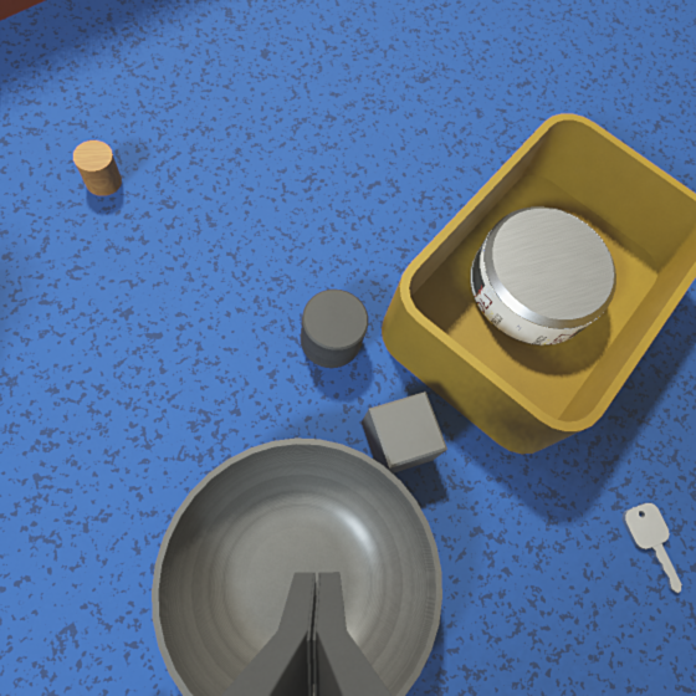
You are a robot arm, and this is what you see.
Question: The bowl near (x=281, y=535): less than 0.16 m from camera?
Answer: No.

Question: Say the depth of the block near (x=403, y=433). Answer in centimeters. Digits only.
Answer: 31.7

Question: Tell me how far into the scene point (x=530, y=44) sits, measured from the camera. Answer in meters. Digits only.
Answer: 0.482

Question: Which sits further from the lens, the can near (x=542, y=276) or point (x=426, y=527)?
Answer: can near (x=542, y=276)

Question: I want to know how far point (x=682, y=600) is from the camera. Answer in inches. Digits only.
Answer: 13.2

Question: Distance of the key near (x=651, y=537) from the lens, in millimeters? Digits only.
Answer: 343

